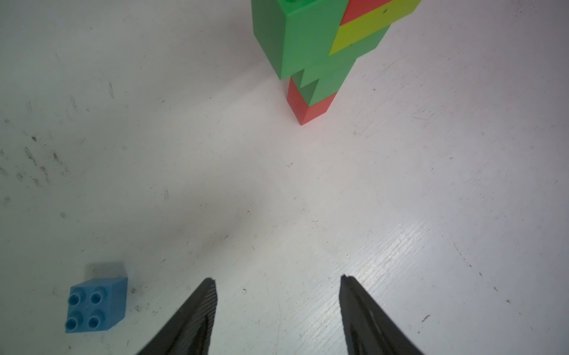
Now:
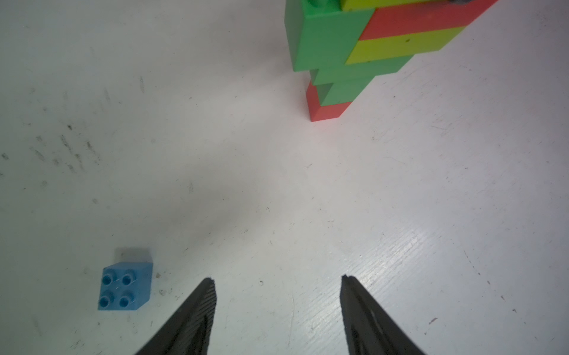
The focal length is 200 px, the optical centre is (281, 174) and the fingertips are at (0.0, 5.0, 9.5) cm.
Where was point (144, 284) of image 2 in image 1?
[118, 301]
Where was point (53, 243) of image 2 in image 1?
[17, 264]
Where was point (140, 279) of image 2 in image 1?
[112, 296]
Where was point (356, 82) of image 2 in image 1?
[340, 71]
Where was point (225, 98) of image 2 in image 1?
[200, 101]
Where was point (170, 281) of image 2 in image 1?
[147, 296]
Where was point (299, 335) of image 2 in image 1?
[287, 343]
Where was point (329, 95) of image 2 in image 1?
[315, 93]
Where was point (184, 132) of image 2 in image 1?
[158, 137]
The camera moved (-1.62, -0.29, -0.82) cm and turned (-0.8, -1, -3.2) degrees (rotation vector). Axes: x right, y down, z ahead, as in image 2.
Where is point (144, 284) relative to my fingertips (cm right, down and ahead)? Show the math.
Same point in image 1: (118, 301)
Lens distortion: small
Corrected for the turn = (118, 301) rotated by (0.8, 1, 3.2) degrees = (118, 286)
Shift in x = 118 − 144 = -26 px
Pixels from centre = 118 − 281 = -163 px
Depth = (focal length × move right − pixels from centre × move ahead) ÷ shift = (200 × (-1.62) − (-163) × (-0.82)) ÷ (-26) = (-324 − 133.66) ÷ (-26) = -457.66 ÷ (-26) = 17.6 cm
Right of the camera ≈ -12.0 cm
Down from the camera ≈ 9.1 cm
Offset = (right, down, depth) − fingertips = (-12.0, 9.1, 17.6) − (0.0, 5.0, 9.5) = (-12.0, 4.1, 8.1) cm
Between the fingers? no
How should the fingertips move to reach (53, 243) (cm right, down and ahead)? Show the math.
Same point in image 1: (17, 264)
Lens distortion: small
Corrected for the turn = (17, 264) rotated by (0.8, 1, 3.2) degrees = (23, 244)
Shift in x = 23 − 53 = -30 px
Pixels from centre = 23 − 281 = -258 px
Depth = (focal length × move right − pixels from centre × move ahead) ÷ shift = (200 × (-1.62) − (-258) × (-0.82)) ÷ (-30) = (-324 − 211.56) ÷ (-30) = -535.56 ÷ (-30) = 17.9 cm
Right of the camera ≈ -20.5 cm
Down from the camera ≈ 5.8 cm
Offset = (right, down, depth) − fingertips = (-20.5, 5.8, 17.9) − (0.0, 5.0, 9.5) = (-20.5, 0.8, 8.4) cm
Between the fingers? no
